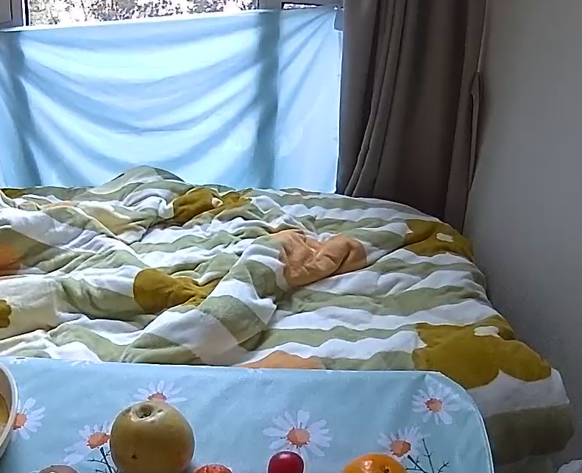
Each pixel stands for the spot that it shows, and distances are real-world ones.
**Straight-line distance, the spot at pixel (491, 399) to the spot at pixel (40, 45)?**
~170.9 centimeters

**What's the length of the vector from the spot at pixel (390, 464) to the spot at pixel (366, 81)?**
~128.3 centimeters

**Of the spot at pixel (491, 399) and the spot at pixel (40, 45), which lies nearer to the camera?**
The spot at pixel (491, 399)

